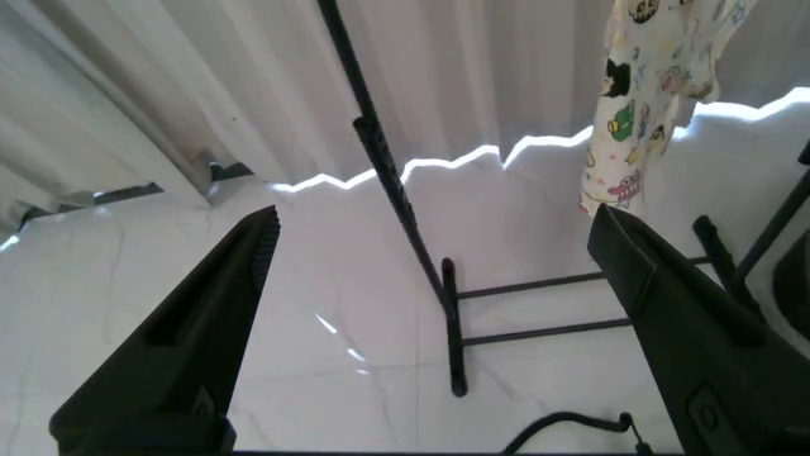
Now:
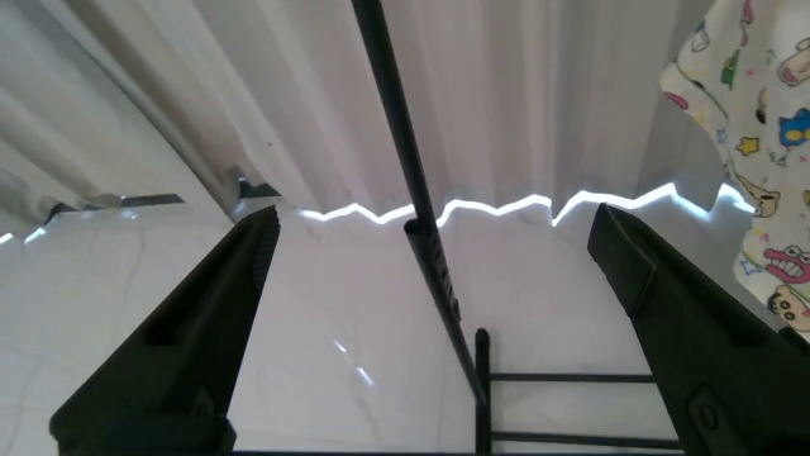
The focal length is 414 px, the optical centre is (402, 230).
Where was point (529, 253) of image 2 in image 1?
[483, 195]
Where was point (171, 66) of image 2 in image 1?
[136, 54]
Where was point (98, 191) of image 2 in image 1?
[70, 190]
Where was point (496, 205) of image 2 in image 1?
[451, 159]
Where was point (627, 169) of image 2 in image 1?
[560, 111]
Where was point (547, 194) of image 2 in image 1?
[495, 143]
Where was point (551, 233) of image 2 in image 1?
[503, 174]
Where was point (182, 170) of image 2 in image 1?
[156, 156]
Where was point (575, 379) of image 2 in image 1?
[531, 293]
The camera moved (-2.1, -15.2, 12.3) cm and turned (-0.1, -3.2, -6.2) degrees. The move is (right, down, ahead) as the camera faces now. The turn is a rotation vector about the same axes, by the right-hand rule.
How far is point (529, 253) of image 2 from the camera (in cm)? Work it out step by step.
Same point in image 1: (483, 195)
Lens distortion: small
Corrected for the turn = (483, 195) rotated by (0.1, 3.2, 6.2) degrees = (511, 204)
Disparity in y = 204 - 253 = -49 px
Pixels from centre = 204 - 230 = -26 px
Depth = (focal length × move down - pixels from centre × move ahead) / disparity = (414 × (-15.2) - (-26) × 12.3) / (-49) = (-6292.8 - (-319.8)) / (-49) = -5973 / (-49) = 121.9 cm
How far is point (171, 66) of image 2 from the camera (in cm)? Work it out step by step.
Same point in image 1: (136, 54)
Lens distortion: small
Corrected for the turn = (136, 54) rotated by (0.1, 3.2, 6.2) degrees = (187, 33)
Disparity in y = 33 - 66 = -33 px
Pixels from centre = 33 - 230 = -197 px
Depth = (focal length × move down - pixels from centre × move ahead) / disparity = (414 × (-15.2) - (-197) × 12.3) / (-33) = (-6292.8 - (-2423.1)) / (-33) = -3869.7 / (-33) = 117.3 cm
